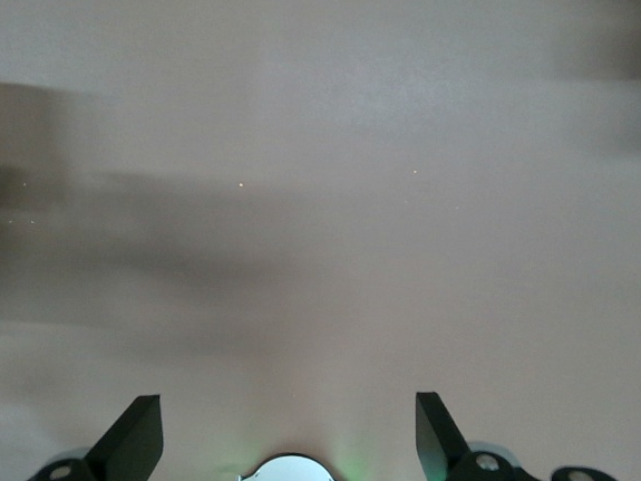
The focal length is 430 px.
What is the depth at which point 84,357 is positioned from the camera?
0.687 m

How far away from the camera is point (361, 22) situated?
1.862ft

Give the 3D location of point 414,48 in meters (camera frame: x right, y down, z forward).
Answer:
(0.125, -0.256, 0.575)

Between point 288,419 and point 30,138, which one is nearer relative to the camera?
point 30,138

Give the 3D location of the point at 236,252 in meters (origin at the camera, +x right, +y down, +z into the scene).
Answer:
(-0.125, 0.018, 0.644)

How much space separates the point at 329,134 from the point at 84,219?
1.248 feet

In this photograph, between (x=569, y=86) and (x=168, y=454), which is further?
(x=168, y=454)

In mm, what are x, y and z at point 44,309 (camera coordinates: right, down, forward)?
(-433, 108, 666)

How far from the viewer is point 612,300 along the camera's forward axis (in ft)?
2.173

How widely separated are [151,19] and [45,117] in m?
0.203

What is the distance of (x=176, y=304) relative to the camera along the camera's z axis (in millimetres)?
664

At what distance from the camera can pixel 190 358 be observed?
686 millimetres

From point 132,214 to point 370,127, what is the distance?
367 millimetres

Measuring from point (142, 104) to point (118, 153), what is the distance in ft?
0.254

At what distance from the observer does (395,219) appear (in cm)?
63.2

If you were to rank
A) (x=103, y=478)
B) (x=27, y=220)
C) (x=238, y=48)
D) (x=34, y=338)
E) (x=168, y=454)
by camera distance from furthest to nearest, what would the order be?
(x=168, y=454) → (x=34, y=338) → (x=27, y=220) → (x=238, y=48) → (x=103, y=478)

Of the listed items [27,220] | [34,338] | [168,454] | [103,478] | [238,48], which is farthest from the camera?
[168,454]

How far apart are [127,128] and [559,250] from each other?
0.651m

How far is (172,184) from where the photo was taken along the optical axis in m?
0.620

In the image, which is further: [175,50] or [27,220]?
[27,220]

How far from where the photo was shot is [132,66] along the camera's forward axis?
1.903 feet

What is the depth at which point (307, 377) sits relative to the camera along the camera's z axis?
69.5 centimetres

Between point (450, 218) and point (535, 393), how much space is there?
1.095 feet
